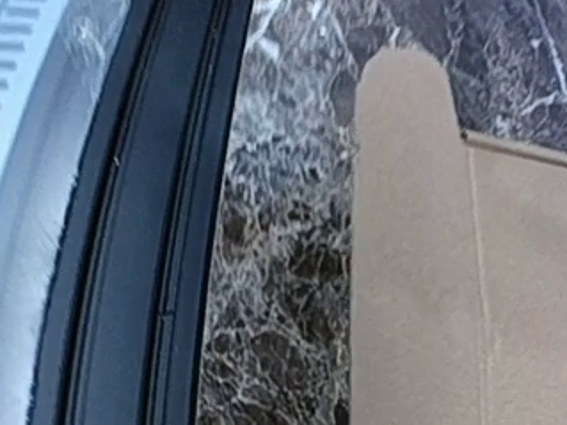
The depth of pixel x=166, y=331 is 0.219 meters.
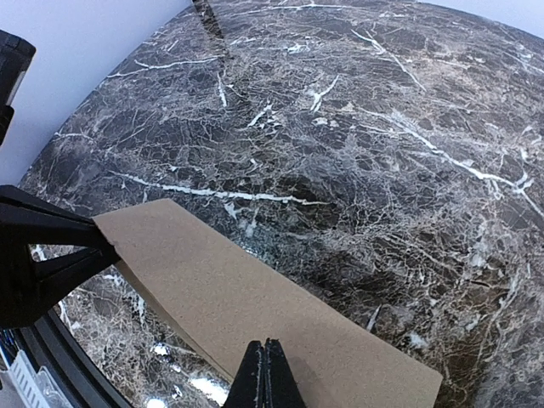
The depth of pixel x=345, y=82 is 0.316 meters.
